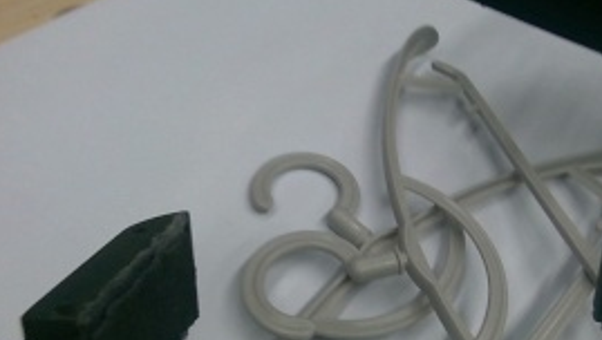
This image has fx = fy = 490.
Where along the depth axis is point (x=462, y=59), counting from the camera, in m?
~0.411 m
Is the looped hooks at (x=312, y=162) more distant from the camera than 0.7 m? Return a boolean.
false
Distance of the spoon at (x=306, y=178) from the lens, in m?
not found
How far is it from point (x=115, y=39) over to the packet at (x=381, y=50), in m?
no packet visible
